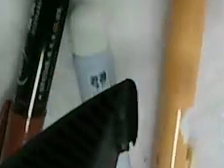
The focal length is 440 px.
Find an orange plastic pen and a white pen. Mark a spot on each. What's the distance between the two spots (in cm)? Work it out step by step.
Orange plastic pen: at (182, 42), depth ~ 14.5 cm
White pen: at (91, 53), depth ~ 14.3 cm
Offset across the image ~ 3.0 cm
Depth offset = 14.5 - 14.3 = 0.2 cm
Total distance = sqrt(offset across the image**2 + depth offset**2) = sqrt(3.0**2 + 0.2**2) = 3.0 cm
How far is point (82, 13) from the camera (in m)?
0.141
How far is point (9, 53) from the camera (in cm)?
14.5
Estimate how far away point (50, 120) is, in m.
0.154
